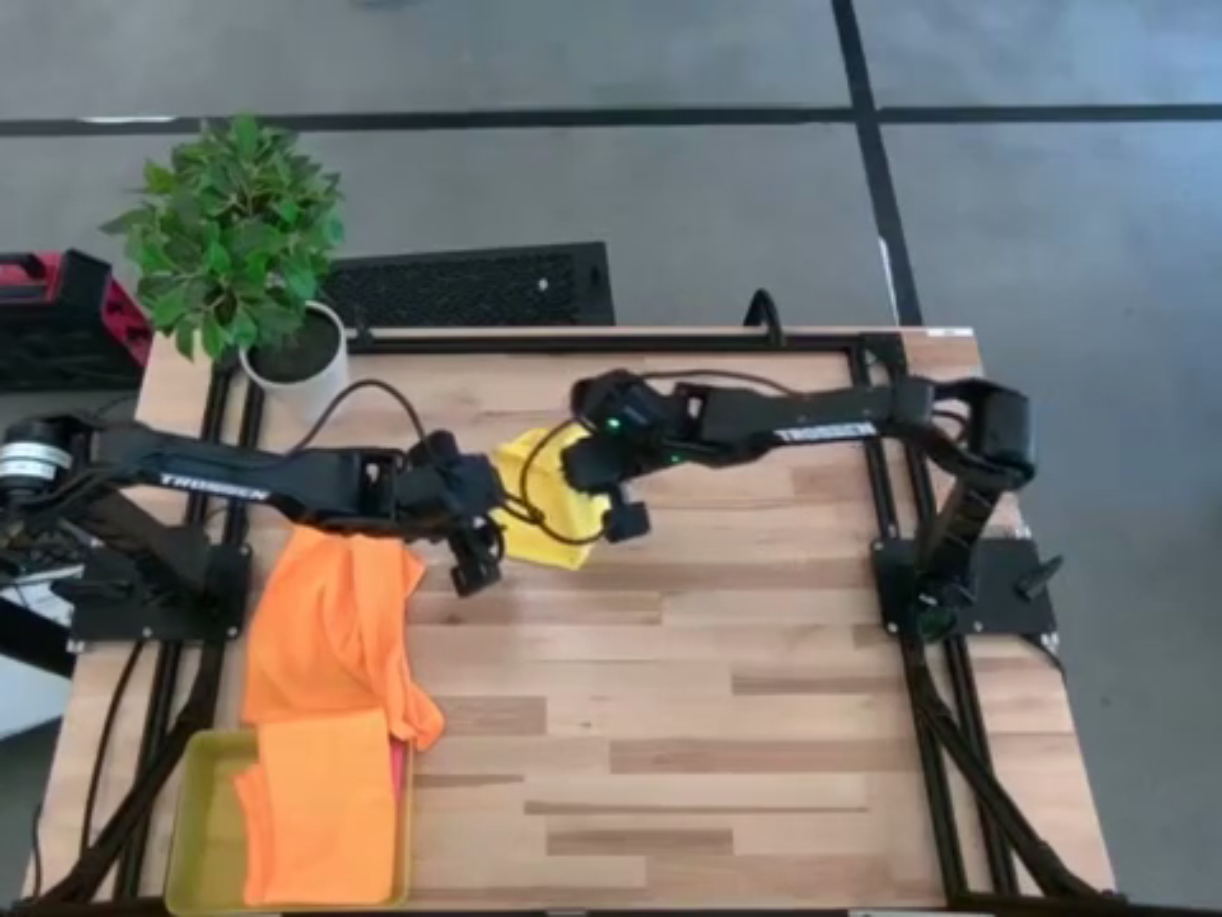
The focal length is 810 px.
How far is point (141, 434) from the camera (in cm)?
67.9
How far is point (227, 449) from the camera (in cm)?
71.7
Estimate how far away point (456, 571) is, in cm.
87.8
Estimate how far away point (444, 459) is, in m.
0.77
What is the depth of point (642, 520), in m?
0.95
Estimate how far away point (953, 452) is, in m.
0.69
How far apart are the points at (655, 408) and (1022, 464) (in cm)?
32.8
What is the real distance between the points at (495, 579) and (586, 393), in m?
0.24
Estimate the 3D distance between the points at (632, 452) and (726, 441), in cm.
13.0
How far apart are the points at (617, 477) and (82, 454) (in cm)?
52.6
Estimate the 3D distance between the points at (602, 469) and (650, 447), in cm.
6.0
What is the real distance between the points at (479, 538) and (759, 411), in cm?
32.5
